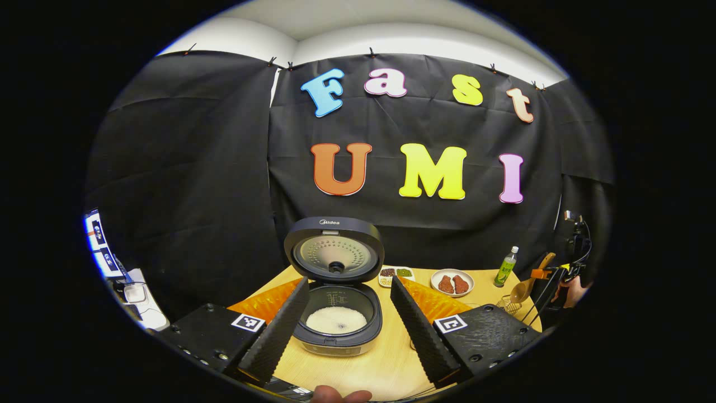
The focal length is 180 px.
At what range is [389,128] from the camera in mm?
795

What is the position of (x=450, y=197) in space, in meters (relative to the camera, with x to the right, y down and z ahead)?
(0.448, -0.029, 0.765)

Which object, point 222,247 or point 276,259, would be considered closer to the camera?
point 222,247

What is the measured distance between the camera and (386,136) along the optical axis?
0.808 meters

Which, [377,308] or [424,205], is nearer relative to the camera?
[377,308]

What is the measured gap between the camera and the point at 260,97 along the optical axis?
74.9 centimetres

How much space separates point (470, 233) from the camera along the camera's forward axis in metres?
0.768

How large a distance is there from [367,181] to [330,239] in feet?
1.810

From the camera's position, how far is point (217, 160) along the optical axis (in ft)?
2.065

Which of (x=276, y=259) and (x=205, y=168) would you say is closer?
(x=205, y=168)

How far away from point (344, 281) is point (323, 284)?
66 millimetres

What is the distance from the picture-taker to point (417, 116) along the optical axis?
2.411ft

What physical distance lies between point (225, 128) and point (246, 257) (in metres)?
0.766

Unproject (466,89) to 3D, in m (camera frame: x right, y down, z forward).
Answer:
(0.587, -0.681, 0.618)

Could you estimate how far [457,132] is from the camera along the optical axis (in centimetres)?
70.1

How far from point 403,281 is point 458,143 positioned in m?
0.843

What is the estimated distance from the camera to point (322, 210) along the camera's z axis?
90.9 cm
